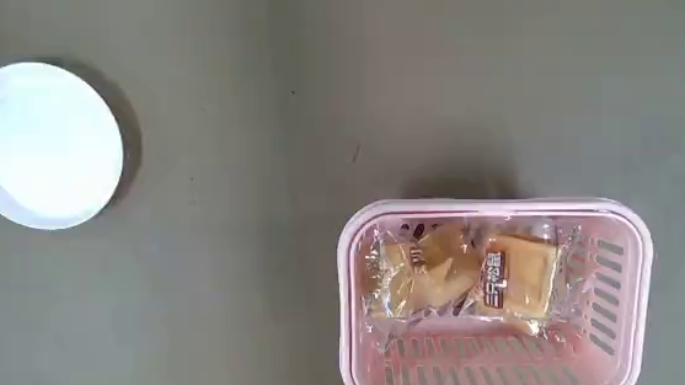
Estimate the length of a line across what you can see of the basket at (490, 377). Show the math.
Actual size ≈ 27.6 cm
Edge pixels: (341, 308), (647, 308)
Size in pixels = 647 − 341 = 306 px
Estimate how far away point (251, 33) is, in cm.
52.6
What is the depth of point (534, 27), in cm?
52.2
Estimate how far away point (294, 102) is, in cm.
54.0
